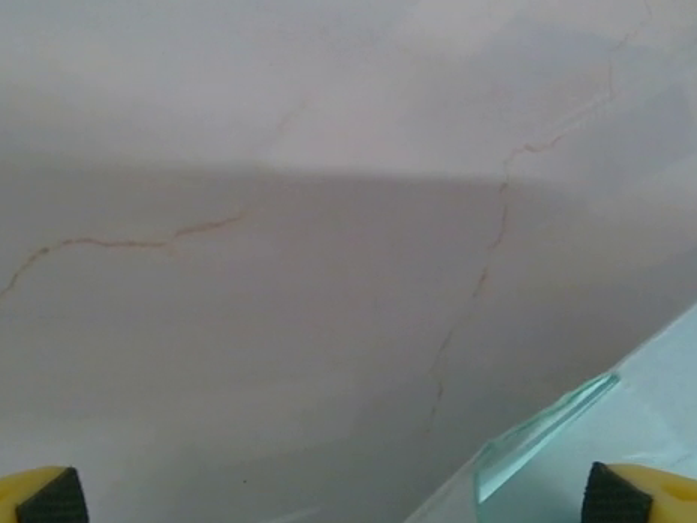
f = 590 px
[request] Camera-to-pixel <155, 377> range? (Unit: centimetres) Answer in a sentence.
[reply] I'd say 18.4 centimetres.
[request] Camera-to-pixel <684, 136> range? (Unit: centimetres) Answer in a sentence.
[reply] I'd say 44.9 centimetres.
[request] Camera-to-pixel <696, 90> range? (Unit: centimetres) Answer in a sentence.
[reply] I'd say 48.7 centimetres.
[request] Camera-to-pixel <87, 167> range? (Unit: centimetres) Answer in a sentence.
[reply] I'd say 19.4 centimetres.
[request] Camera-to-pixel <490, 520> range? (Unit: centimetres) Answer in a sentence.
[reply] I'd say 9.8 centimetres.
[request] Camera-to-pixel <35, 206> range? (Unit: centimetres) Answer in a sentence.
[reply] I'd say 18.1 centimetres.
